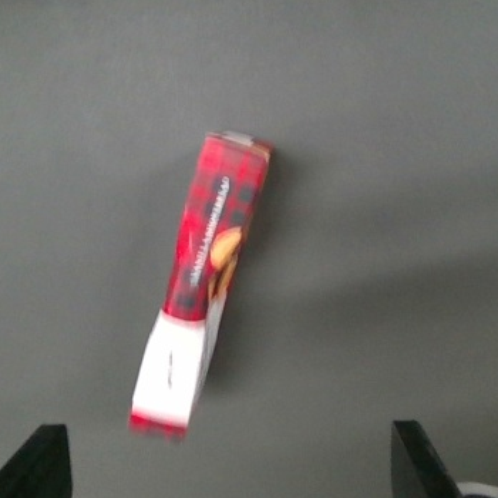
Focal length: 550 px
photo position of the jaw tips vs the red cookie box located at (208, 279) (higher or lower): Lower.
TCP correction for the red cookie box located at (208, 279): Left: 2.3 centimeters, then up: 0.4 centimeters.
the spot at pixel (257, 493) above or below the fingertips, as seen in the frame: Below.
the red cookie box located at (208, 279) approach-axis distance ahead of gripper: 18.2 centimeters.
